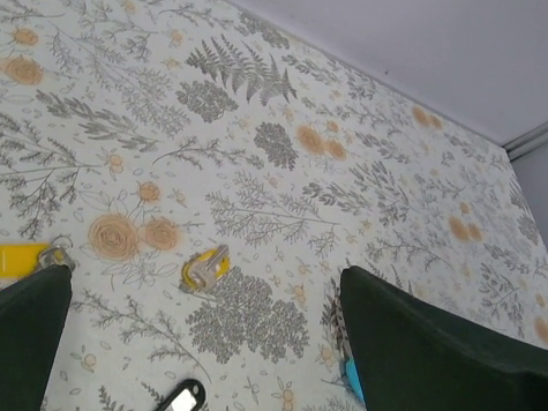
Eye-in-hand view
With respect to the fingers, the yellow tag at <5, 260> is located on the left.
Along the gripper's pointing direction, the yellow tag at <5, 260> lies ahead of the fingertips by 3.4 inches.
